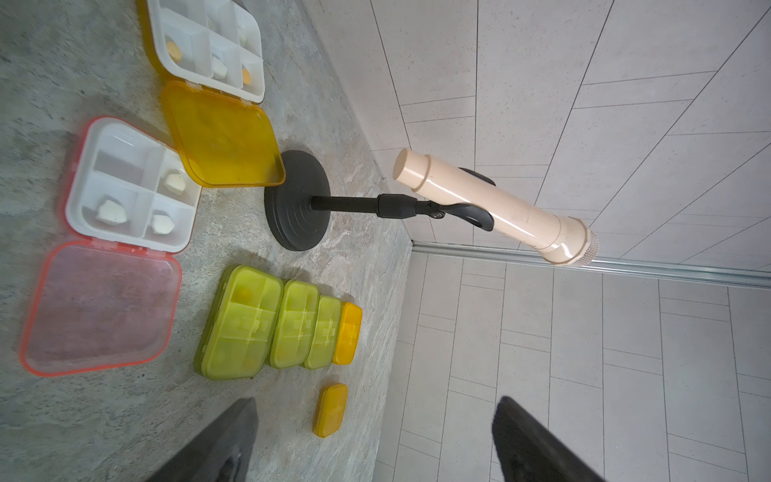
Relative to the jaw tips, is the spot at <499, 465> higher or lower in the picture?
lower

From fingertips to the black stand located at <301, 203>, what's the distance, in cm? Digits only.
25.2

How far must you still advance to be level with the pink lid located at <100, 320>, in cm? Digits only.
6.9

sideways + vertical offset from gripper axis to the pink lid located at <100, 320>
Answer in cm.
left: 17.0 and down: 2.2

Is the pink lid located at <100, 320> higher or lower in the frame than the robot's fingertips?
higher

